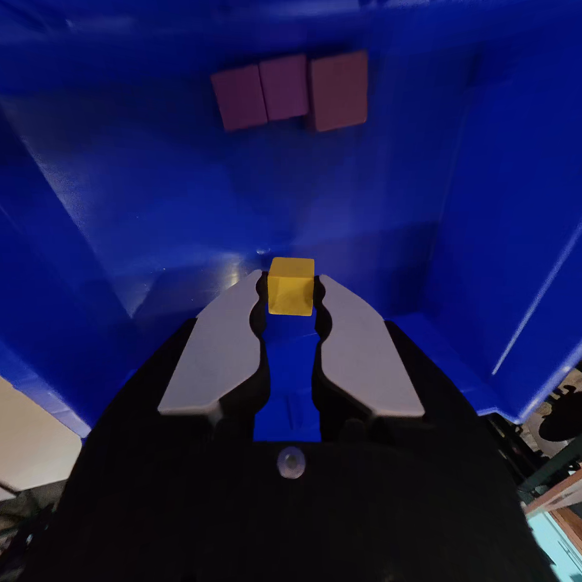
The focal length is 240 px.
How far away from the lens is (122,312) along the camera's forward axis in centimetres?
17.7

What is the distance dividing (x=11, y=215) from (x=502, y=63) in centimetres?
26.3

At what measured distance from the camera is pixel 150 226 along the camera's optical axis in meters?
0.148

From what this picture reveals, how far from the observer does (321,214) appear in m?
0.163

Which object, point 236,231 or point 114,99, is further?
point 236,231

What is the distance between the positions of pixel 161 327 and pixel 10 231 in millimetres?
98

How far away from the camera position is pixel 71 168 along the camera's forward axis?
0.410 feet

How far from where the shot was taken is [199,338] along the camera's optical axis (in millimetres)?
85

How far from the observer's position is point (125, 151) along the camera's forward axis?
125mm

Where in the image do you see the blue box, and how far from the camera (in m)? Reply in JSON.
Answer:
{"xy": [126, 188], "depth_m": 0.134}

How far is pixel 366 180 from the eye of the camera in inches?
6.11

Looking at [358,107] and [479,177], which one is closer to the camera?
[358,107]

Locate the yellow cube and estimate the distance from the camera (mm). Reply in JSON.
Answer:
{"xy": [291, 291], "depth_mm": 131}

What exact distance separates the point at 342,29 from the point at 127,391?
141mm

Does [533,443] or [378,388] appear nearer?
[378,388]

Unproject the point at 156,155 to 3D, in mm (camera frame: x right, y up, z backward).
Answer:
(-71, 71, -129)

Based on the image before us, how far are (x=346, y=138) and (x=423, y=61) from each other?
0.164 feet

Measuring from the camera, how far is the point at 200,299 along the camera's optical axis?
183 mm

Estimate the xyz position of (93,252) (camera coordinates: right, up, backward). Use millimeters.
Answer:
(-121, 24, -150)
